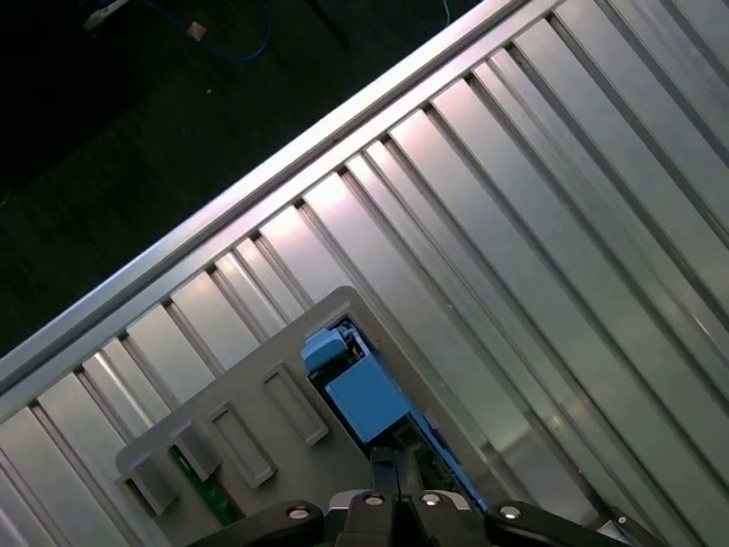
Depth reading at the point at <280, 529>?
About 95 millimeters
Looking at this photo, what's the depth of the blue bracket near <367, 402>?
About 167 millimeters
Let me know the depth of the point at <125, 331>.
About 322 millimeters
